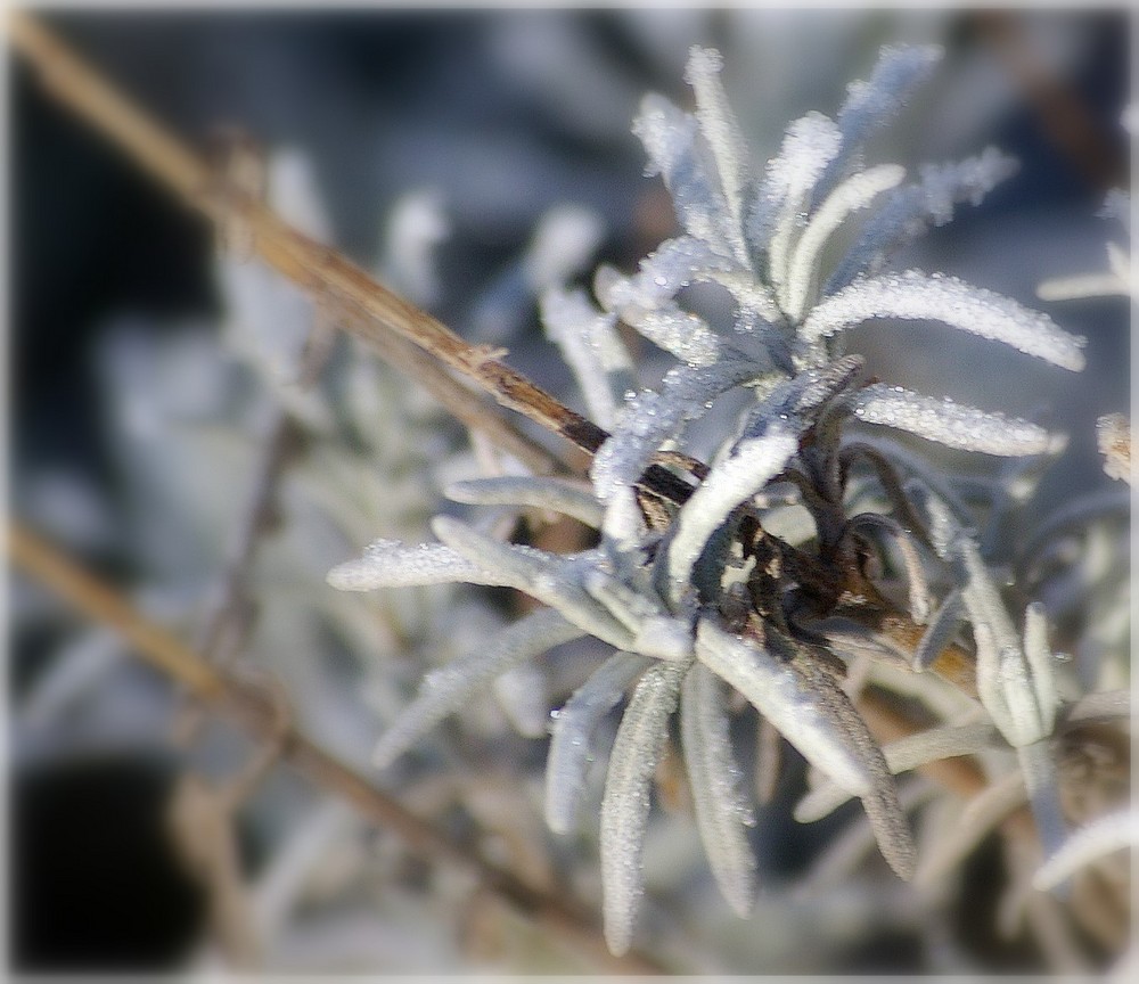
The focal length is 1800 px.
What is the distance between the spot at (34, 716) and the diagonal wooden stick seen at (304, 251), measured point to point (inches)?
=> 3.6
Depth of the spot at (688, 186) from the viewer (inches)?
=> 5.5
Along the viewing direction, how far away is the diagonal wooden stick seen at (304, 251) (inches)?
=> 6.0
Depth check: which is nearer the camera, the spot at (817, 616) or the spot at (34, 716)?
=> spot at (817, 616)
